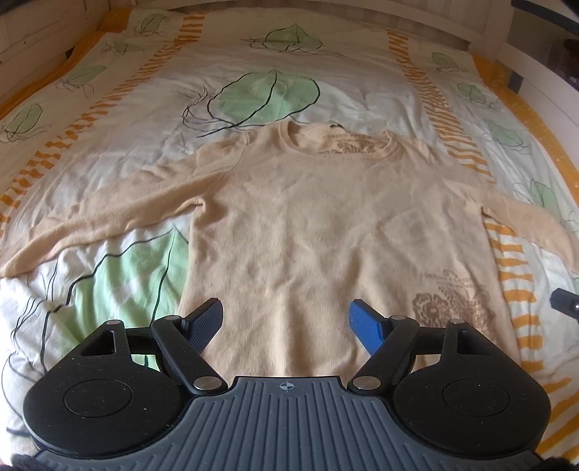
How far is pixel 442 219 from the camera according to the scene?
31.2cm

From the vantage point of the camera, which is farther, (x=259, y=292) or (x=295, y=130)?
(x=295, y=130)

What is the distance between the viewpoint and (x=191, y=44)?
2.472 feet

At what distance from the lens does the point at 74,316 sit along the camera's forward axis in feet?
0.712

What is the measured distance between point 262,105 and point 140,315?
0.448 metres

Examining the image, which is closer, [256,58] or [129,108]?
[129,108]

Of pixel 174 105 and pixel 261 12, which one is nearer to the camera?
pixel 174 105

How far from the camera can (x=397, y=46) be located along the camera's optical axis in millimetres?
816

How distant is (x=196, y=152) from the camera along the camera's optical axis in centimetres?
38.7

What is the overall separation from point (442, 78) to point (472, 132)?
1.349 ft

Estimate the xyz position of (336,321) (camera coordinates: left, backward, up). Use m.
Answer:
(-0.044, -0.227, -0.069)

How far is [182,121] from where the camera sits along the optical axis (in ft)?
1.520

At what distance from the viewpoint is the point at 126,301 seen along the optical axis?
0.777 ft

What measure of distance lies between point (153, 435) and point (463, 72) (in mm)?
1252

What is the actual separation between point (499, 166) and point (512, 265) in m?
0.270

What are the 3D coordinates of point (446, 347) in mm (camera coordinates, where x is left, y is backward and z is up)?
(-52, -71, -34)

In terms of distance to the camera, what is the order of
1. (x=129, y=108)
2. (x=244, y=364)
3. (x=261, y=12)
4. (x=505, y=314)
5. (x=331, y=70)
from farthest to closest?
(x=261, y=12), (x=331, y=70), (x=129, y=108), (x=505, y=314), (x=244, y=364)

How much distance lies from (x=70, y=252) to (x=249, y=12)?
106.2 centimetres

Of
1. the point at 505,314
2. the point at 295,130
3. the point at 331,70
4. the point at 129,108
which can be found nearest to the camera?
the point at 505,314

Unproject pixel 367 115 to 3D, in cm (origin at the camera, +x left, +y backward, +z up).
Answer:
(-15.9, -46.9, 24.8)

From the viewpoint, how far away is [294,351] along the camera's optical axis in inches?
8.23

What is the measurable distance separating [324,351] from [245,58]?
0.792 meters

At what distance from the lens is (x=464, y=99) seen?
0.627 metres
